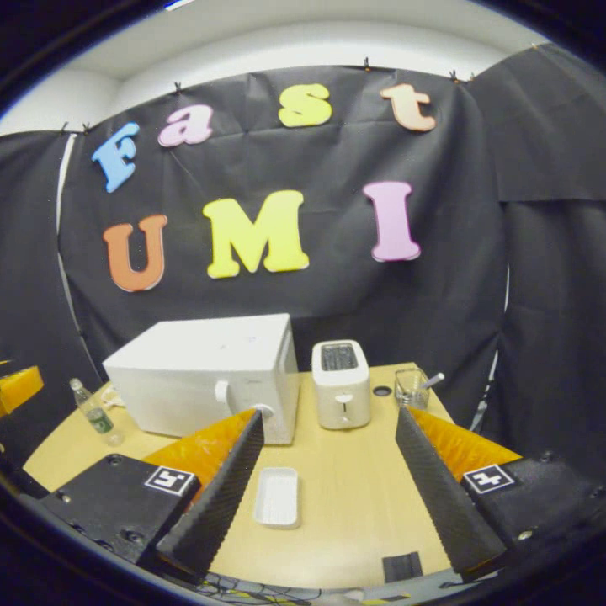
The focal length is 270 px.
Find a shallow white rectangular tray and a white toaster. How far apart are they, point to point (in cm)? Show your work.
Shallow white rectangular tray: at (277, 497), depth ≈ 36.5 cm
White toaster: at (340, 383), depth ≈ 53.0 cm
Difference in the image plane ≈ 23.9 cm
Depth difference = 53.0 - 36.5 = 16.5 cm
Distance = sqrt(difference in the image plane^2 + depth difference^2) = sqrt(23.9^2 + 16.5^2) = 29.0 cm
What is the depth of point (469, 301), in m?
0.89
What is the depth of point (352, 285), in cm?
87.7
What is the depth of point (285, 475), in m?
0.42
